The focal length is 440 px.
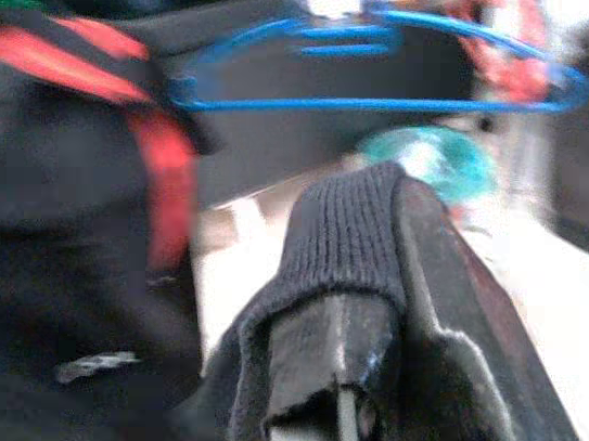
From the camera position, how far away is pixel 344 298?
0.06m

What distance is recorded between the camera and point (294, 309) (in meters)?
0.06

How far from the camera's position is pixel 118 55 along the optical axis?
276 mm

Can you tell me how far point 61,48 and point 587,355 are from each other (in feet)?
3.24

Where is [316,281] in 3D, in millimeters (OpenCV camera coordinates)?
(3, 8, 60)

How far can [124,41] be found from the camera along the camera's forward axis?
0.956 ft

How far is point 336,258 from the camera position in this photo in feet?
0.20

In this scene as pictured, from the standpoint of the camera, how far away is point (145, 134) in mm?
284

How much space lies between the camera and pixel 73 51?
0.845 ft

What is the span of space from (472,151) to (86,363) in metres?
0.93

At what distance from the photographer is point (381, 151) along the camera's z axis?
3.408 feet

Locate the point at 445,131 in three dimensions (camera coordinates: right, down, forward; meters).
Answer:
(0.374, -0.221, 1.079)

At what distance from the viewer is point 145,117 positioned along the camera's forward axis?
283 mm

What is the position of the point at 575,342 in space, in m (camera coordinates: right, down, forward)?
(0.558, 0.243, 0.865)
